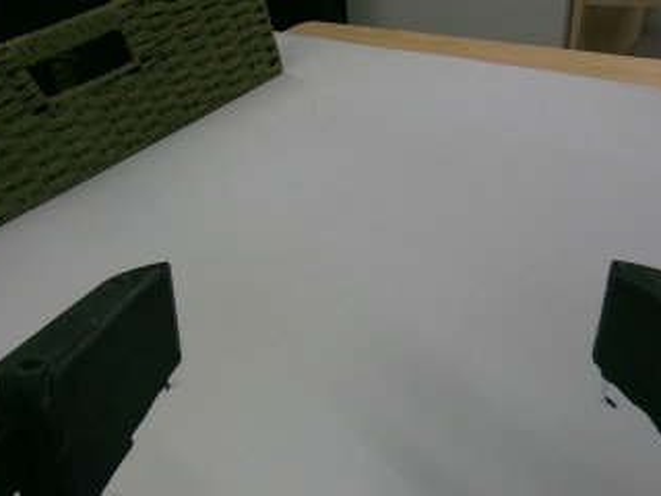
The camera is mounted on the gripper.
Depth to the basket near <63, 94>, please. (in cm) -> Roughly 37.3 centimeters
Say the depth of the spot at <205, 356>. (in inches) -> Roughly 9.1 inches
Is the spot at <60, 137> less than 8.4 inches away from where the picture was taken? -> No
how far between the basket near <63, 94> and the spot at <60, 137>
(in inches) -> Roughly 1.4 inches
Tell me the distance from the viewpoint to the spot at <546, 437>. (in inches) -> Roughly 6.6 inches
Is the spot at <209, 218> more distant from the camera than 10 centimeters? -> Yes
